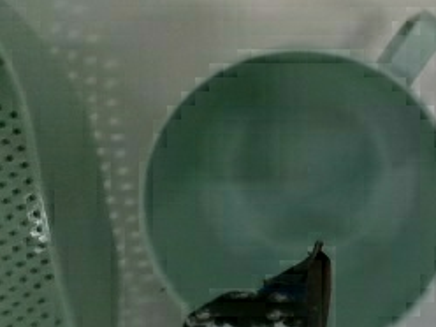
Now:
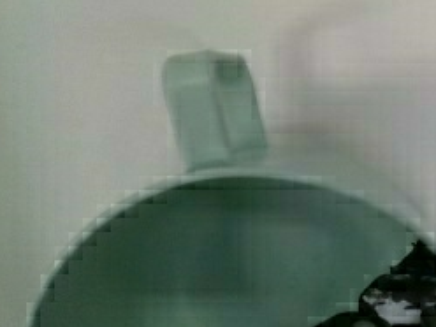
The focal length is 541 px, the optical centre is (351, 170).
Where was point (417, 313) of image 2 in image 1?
on the gripper
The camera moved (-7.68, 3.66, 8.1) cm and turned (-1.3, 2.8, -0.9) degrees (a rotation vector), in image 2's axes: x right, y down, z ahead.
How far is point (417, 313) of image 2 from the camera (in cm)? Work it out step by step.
In image 1: it moves with the camera, so can't triangulate
Estimated depth ≈ 11.4 cm
